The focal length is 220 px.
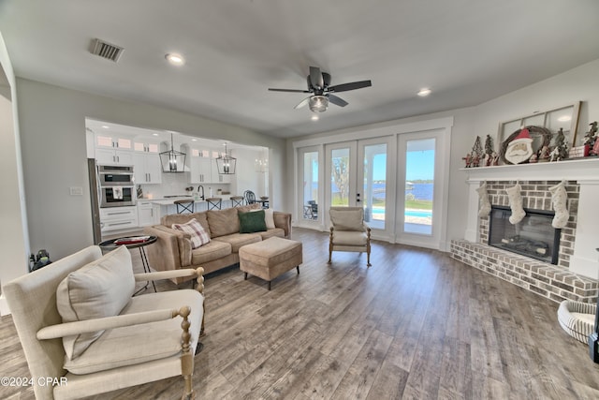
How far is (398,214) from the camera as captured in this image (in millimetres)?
4734

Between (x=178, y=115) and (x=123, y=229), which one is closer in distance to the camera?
(x=178, y=115)

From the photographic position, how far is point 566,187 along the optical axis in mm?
2641

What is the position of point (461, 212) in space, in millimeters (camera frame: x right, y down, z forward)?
(2996, 224, 3986)

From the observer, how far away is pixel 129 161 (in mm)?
6152

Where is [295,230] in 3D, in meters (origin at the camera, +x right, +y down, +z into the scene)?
(-0.12, 0.86, 6.02)

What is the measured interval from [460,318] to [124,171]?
25.2 ft

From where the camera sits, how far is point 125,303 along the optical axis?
1.50 metres

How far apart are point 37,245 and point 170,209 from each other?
10.7ft

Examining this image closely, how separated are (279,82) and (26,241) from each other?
3535mm

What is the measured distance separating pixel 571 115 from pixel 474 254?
82.1 inches

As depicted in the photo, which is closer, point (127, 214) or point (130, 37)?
point (130, 37)

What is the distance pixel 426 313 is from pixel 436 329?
24 centimetres

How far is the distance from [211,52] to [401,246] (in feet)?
14.8

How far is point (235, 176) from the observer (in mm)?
8375

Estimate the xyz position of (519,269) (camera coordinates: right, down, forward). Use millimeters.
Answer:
(2851, 896, 2795)

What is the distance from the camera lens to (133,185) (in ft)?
20.0

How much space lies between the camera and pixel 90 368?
44.1 inches

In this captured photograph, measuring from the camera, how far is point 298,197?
6.45 metres

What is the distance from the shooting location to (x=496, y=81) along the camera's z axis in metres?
2.82

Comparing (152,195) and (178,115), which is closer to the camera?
(178,115)

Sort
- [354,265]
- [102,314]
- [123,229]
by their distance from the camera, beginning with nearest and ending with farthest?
1. [102,314]
2. [354,265]
3. [123,229]

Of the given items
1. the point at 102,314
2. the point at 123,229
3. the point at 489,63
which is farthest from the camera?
the point at 123,229
